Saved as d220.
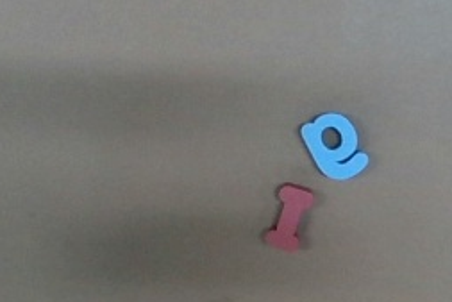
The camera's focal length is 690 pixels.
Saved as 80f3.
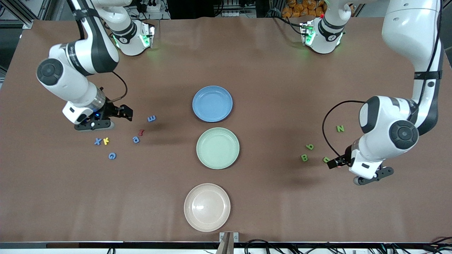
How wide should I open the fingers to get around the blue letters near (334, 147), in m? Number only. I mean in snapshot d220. 0.024
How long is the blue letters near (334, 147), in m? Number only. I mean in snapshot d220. 0.034
